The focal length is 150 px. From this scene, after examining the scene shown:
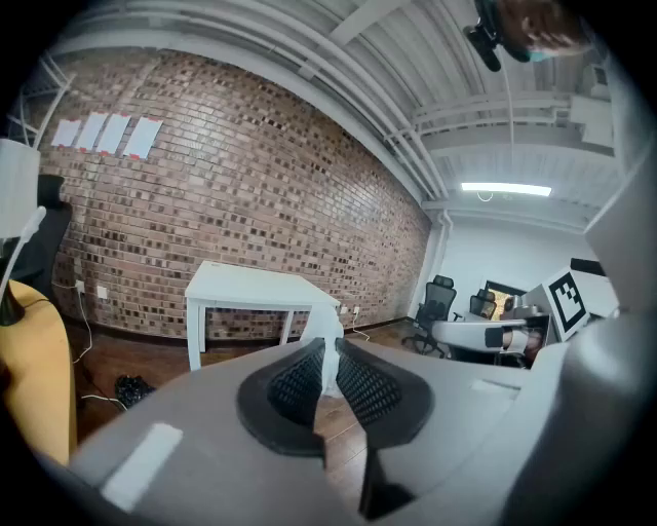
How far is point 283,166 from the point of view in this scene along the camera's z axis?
1.131 m

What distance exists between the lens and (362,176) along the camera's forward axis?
1.650 metres

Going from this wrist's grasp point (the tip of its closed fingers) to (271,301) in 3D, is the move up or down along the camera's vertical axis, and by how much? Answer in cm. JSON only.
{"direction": "down", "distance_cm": 13.2}

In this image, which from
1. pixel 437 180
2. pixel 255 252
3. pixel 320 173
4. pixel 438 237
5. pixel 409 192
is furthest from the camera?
pixel 438 237

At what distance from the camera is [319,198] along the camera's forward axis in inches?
54.53

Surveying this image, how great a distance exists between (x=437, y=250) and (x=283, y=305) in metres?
3.231

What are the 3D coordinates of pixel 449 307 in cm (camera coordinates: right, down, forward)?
(188.7, 70.9, 200.4)

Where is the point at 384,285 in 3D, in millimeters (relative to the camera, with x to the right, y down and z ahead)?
(879, 356, 2317)

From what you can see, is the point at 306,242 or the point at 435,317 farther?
the point at 435,317

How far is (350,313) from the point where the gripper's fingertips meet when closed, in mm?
1973

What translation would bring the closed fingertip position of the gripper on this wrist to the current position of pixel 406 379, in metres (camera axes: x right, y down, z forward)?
(0.026, -0.002, -0.056)

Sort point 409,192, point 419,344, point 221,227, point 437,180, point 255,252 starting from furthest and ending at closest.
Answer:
point 409,192
point 419,344
point 437,180
point 255,252
point 221,227

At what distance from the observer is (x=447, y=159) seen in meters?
1.864

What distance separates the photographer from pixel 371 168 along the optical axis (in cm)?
170.8

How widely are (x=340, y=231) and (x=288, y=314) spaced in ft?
3.181

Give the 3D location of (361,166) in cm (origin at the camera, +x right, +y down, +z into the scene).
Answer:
(39.4, -111.1, 161.4)

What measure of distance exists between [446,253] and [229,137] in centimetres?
372.2

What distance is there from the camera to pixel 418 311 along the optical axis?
2140 millimetres

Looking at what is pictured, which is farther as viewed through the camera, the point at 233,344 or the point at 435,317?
the point at 435,317

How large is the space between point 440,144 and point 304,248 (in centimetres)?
213.5

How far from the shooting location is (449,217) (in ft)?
7.970

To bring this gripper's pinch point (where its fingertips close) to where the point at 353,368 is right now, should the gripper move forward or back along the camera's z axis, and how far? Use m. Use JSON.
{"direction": "back", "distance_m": 0.027}

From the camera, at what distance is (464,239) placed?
2.480m

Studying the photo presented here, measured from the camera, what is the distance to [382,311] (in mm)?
2441

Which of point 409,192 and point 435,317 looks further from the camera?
point 409,192

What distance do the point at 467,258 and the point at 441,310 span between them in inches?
50.75

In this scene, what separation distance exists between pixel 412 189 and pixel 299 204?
215.2 cm
